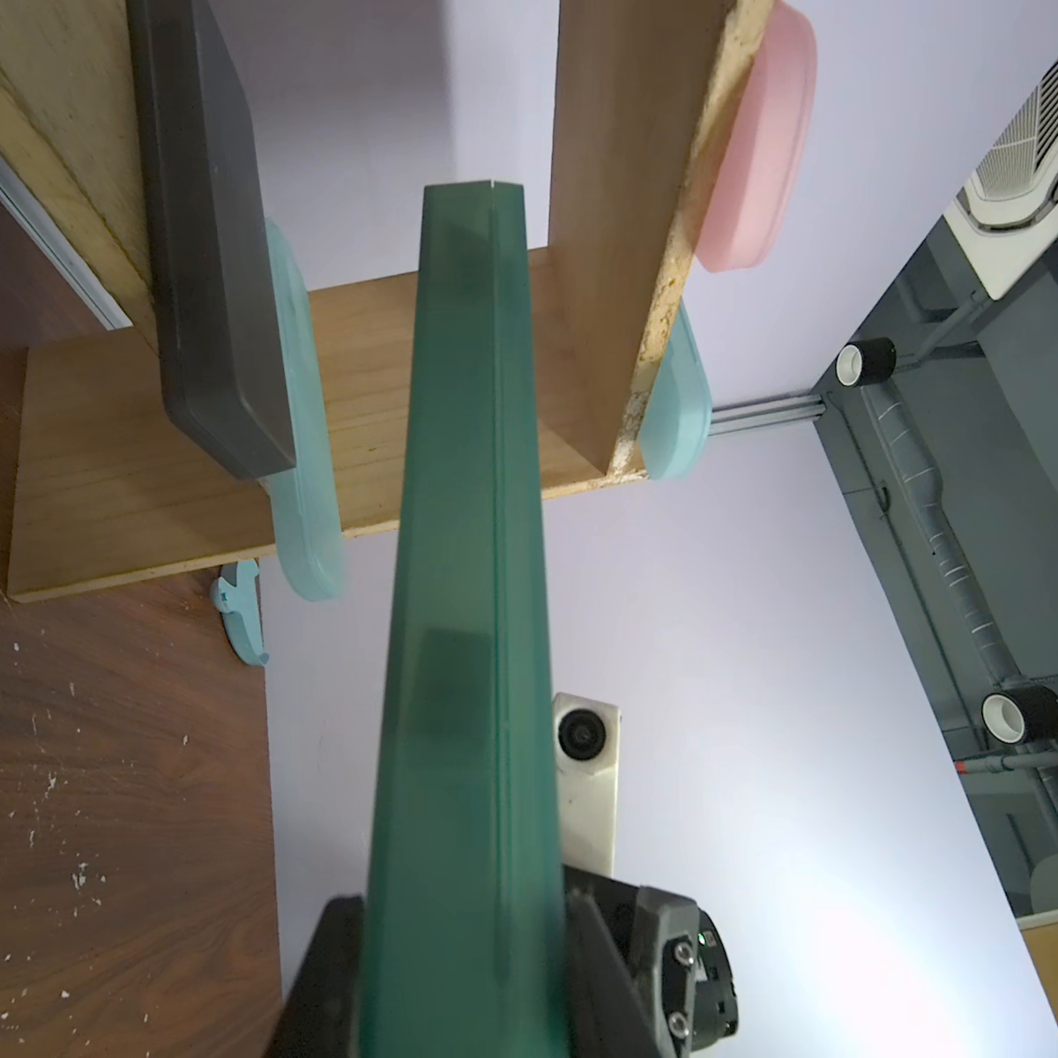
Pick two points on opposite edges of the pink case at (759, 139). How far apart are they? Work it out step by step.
Real size ≈ 2.6 cm
Endpoints: (732, 131), (802, 153)
Size in the image = √((802 - 732)² + (153 - 131)²) = 73 px
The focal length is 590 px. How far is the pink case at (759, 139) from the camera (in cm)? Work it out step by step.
Distance from the camera = focal length × real size / size in the image = 590 × 2.6 / 73 = 21.0 cm
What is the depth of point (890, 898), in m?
0.75
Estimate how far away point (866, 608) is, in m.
0.87
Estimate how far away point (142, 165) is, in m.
0.23
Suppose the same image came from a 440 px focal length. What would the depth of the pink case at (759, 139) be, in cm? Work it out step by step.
Distance from the camera = focal length × real size / size in the image = 440 × 2.6 / 73 = 15.7 cm
